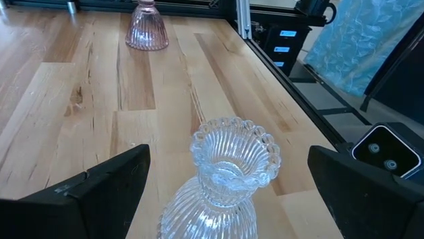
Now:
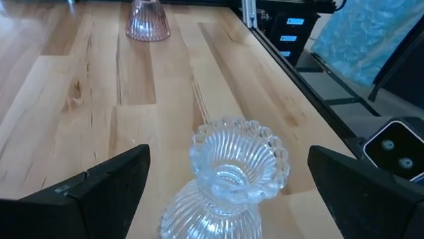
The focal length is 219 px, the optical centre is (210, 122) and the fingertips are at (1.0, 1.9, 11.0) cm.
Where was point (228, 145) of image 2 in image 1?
[225, 143]
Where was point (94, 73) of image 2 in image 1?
[95, 79]
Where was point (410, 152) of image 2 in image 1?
[394, 155]
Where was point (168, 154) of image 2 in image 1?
[167, 156]
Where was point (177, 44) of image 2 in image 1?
[175, 54]
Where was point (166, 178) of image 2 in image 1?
[165, 179]
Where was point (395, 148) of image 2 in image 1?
[380, 151]
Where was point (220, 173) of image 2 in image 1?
[218, 167]
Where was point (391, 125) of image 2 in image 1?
[376, 130]
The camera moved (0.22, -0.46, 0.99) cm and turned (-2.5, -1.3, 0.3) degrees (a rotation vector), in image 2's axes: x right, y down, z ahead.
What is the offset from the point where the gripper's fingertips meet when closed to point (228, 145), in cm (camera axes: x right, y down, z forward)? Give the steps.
Same point in image 1: (225, 143)
Lens distortion: small
Without the rotation = (225, 143) rotated by (2.5, 1.3, -0.3) degrees = (230, 133)
Shift in y = 133 - 145 = -12 px
Pixels from centre = 133 - 122 = 11 px
Depth = (focal length · move down - pixels from centre · move ahead) / shift = (219 · (-0.46) - 11 · 0.99) / (-12) = (-100.74 - 10.89) / (-12) = -111.63 / (-12) = 9.3 cm
Right of the camera = (x - centre x) · depth / focal length = (228 - 210) · 9.3 / 219 = 0.8 cm
Down from the camera = (y - centre y) · depth / focal length = (145 - 122) · 9.3 / 219 = 1.0 cm
From the fingertips = (right, down, depth) - fingertips = (0.8, 1.0, 9.3) - (1.0, 1.9, 11.0) = (-0.2, -0.9, -1.7) cm
Between the fingers? maybe
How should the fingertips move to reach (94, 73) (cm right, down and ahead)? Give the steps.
Same point in image 1: (95, 79)
Lens distortion: small
Without the rotation = (95, 79) rotated by (2.5, 1.3, -0.3) degrees = (100, 70)
Shift in x = 100 - 94 = 6 px, too small to triangulate
Depth by eye ≈ 25.5 cm
Right of the camera = (x - centre x) · depth / focal length = (94 - 210) · 25.5 / 219 = -13.5 cm
Down from the camera = (y - centre y) · depth / focal length = (73 - 122) · 25.5 / 219 = -5.7 cm
From the fingertips = (right, down, depth) - fingertips = (-13.5, -5.7, 25.5) - (1.0, 1.9, 11.0) = (-14.5, -7.6, 14.5) cm
Between the fingers? no
